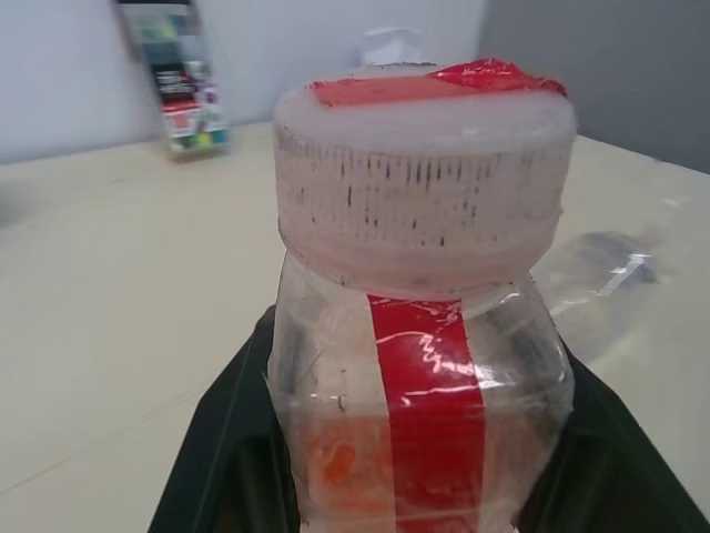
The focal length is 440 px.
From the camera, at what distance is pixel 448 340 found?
6.0 cm

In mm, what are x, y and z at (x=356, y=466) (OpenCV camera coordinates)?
(0, 28, 61)

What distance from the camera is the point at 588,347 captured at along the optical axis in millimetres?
279

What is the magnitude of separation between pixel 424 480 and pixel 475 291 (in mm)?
27

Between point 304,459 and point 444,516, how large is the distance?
22mm

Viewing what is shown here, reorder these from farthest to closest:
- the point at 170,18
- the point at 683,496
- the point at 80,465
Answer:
the point at 170,18 > the point at 80,465 > the point at 683,496

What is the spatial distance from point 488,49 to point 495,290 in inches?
34.85

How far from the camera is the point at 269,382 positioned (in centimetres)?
6.6

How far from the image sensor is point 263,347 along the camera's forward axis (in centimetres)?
7.2

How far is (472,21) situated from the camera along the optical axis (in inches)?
31.39

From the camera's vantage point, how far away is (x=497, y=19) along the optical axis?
2.559 ft

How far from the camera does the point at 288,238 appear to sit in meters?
0.063

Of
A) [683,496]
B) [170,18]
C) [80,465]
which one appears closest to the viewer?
[683,496]

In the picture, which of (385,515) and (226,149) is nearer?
(385,515)

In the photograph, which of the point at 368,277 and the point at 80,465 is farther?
the point at 80,465

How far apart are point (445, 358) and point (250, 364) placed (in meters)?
0.031

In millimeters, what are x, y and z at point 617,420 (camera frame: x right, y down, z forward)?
(37, 22, 63)

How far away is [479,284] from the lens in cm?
6.1

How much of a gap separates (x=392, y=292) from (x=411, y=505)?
31 mm

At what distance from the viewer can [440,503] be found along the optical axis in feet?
0.206

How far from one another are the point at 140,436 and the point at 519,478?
0.202 m

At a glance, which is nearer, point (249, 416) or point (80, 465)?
point (249, 416)

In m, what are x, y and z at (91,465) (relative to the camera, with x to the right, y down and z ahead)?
(-0.122, 0.090, 0.198)
